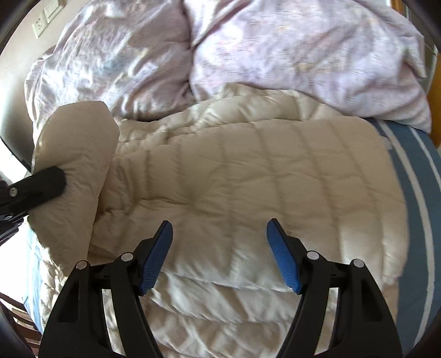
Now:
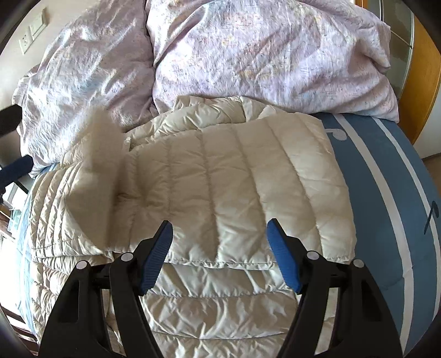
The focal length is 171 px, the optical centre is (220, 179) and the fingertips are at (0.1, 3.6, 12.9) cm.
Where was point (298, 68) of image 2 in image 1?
[352, 69]
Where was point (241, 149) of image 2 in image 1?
[309, 151]
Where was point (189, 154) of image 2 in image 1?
[249, 152]
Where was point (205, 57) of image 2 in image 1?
[257, 43]
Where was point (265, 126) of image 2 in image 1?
[330, 128]
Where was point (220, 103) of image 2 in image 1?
[273, 95]
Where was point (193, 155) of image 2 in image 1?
[254, 154]
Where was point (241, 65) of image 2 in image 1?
[297, 57]
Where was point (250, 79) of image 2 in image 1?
[304, 73]
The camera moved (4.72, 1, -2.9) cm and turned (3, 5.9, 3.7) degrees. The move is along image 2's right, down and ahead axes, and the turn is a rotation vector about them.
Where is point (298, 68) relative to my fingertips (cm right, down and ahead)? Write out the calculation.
Same point in image 1: (352, 69)
Lens distortion: too large to triangulate
Estimated depth ≈ 21.4 cm
Right of the camera ≈ 12.6 cm
Down from the camera ≈ -18.0 cm
Offset = (right, down, depth) - fingertips = (12.6, -18.0, 21.4) - (0.1, 3.6, 12.9) = (12.5, -21.6, 8.5) cm
Would closing now pinch that exact spot? no
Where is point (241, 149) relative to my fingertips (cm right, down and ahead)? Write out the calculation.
Same point in image 1: (309, 151)
Lens distortion: too large to triangulate
Estimated depth ≈ 19.0 cm
Right of the camera = (x - centre x) × depth / focal length = (241 - 220) × 19.0 / 171 = 2.3 cm
Down from the camera = (y - centre y) × depth / focal length = (149 - 179) × 19.0 / 171 = -3.3 cm
Offset = (right, down, depth) - fingertips = (2.3, -3.3, 19.0) - (0.1, 3.6, 12.9) = (2.2, -6.9, 6.1) cm
Would closing now pinch that exact spot? no
